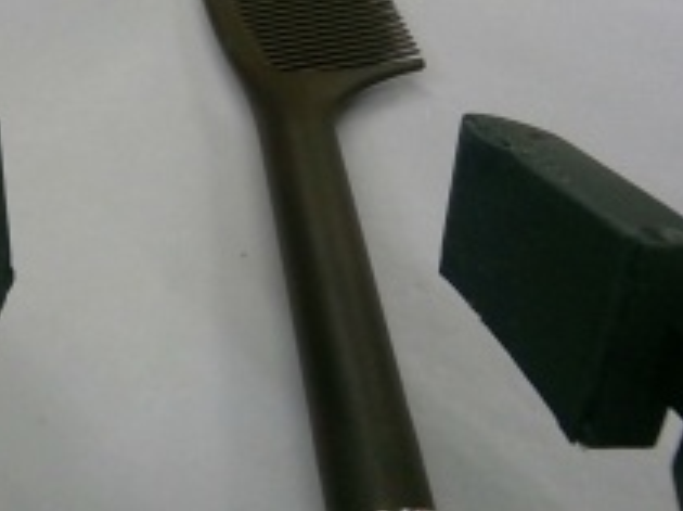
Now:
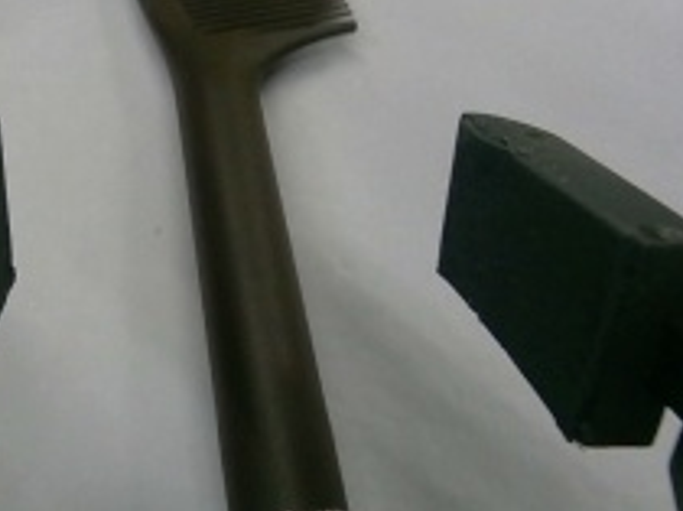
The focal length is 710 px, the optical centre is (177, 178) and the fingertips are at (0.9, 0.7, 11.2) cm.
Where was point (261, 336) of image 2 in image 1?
[351, 353]
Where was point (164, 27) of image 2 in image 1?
[243, 65]
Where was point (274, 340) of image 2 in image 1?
[363, 355]
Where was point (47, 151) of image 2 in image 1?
[137, 180]
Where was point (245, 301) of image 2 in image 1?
[334, 320]
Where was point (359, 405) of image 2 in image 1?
[438, 414]
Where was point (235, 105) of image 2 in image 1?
[314, 139]
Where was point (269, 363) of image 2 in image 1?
[359, 376]
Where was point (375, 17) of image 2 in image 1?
[442, 55]
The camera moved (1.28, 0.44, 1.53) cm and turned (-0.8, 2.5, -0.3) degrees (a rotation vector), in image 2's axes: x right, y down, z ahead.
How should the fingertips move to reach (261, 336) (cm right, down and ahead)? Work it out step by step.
Match in image 1: (351, 353)
Lens distortion: small
Without the rotation = (351, 353) rotated by (0.8, -2.5, 0.3) degrees = (317, 342)
Disparity in x = 317 - 261 = 56 px
Pixels from centre = 317 - 177 = 140 px
Depth = (focal length * move right - pixels from centre * move ahead) / disparity = (710 * 1.28 - 140 * 1.53) / 56 = (908.8 - 214.2) / 56 = 694.6 / 56 = 12.4 cm
Right of the camera = (x - centre x) * depth / focal length = (261 - 177) * 12.4 / 710 = 1.5 cm
Down from the camera = (y - centre y) * depth / focal length = (336 - 178) * 12.4 / 710 = 2.8 cm
Offset = (right, down, depth) - fingertips = (1.5, 2.8, 12.4) - (0.9, 0.7, 11.2) = (0.6, 2.1, 1.2) cm
Between the fingers? no
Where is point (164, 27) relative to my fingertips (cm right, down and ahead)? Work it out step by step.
Match in image 1: (243, 65)
Lens distortion: small
Without the rotation = (243, 65) rotated by (0.8, -2.5, 0.3) degrees = (213, 55)
Disparity in x = 213 - 164 = 49 px
Pixels from centre = 213 - 177 = 36 px
Depth = (focal length * move right - pixels from centre * move ahead) / disparity = (710 * 1.28 - 36 * 1.53) / 49 = (908.8 - 55.08) / 49 = 853.72 / 49 = 17.4 cm
Right of the camera = (x - centre x) * depth / focal length = (164 - 177) * 17.4 / 710 = -0.3 cm
Down from the camera = (y - centre y) * depth / focal length = (27 - 178) * 17.4 / 710 = -3.7 cm
Offset = (right, down, depth) - fingertips = (-0.3, -3.7, 17.4) - (0.9, 0.7, 11.2) = (-1.2, -4.4, 6.2) cm
Between the fingers? no
